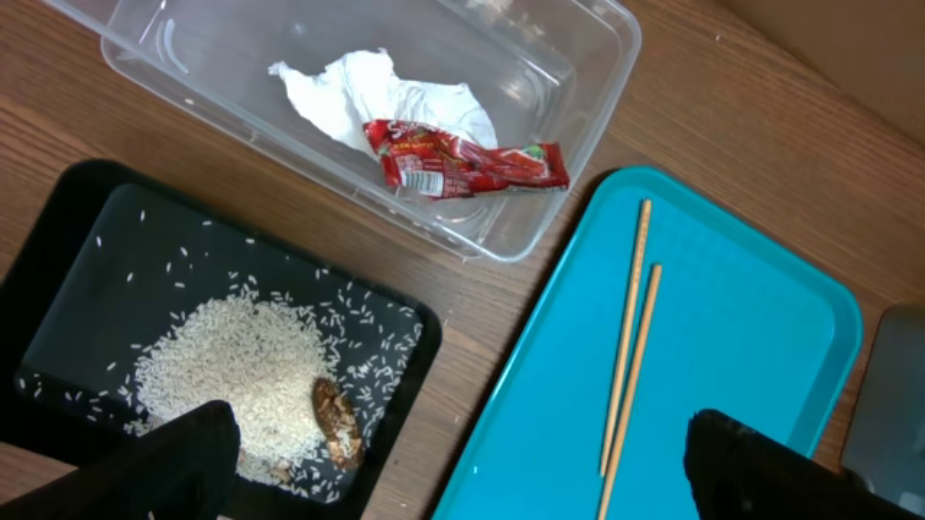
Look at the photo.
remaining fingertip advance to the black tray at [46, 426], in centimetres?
17
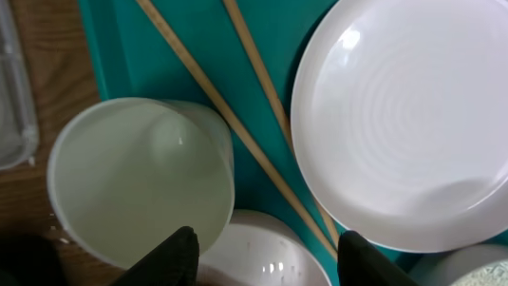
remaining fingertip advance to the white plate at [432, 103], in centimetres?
12
